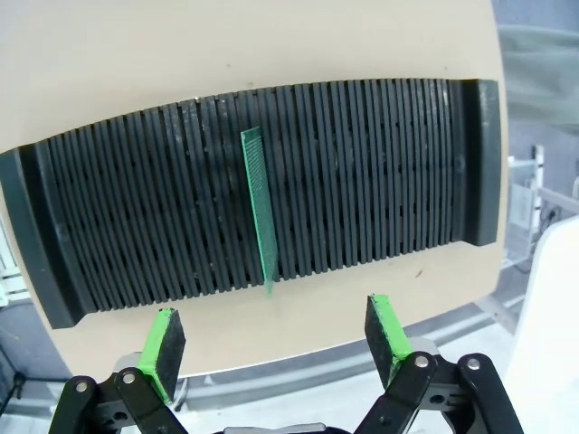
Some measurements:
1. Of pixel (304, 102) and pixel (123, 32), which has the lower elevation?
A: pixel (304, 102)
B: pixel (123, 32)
B: pixel (123, 32)
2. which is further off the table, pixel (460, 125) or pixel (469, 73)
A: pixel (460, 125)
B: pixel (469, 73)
A: pixel (460, 125)
